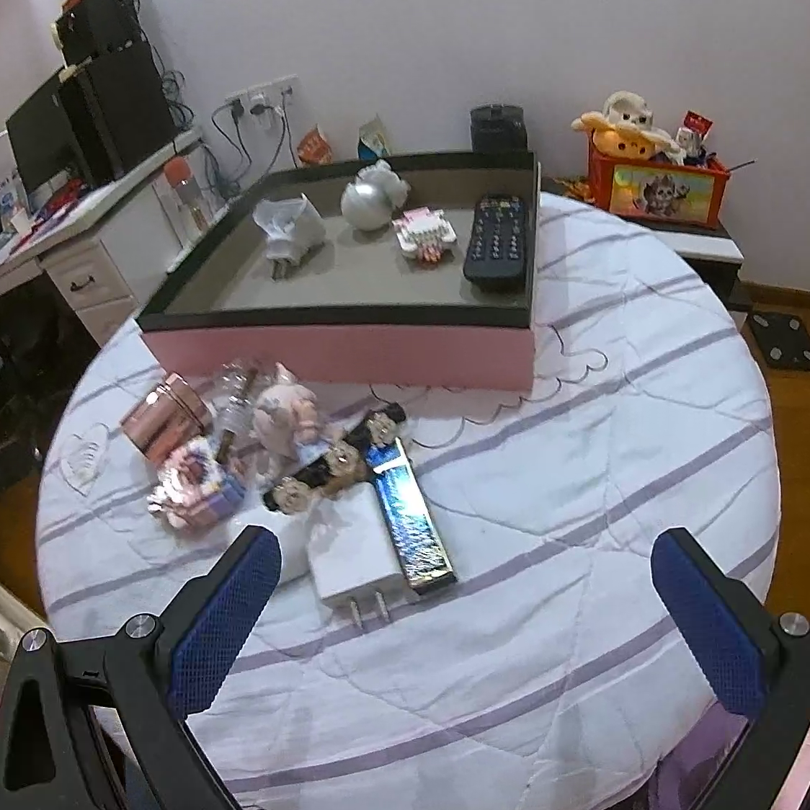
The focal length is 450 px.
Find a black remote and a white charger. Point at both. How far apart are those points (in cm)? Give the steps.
Black remote: at (497, 248), depth ≈ 31.1 cm
White charger: at (353, 558), depth ≈ 18.3 cm
Gap across the image ≈ 19.5 cm
Depth gap = 31.1 - 18.3 = 12.8 cm
Distance = √(gap across the image² + depth gap²) = √(19.5² + 12.8²) = 23.3 cm
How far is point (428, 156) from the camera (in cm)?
37.0
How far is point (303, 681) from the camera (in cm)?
16.2
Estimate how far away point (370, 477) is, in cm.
21.4
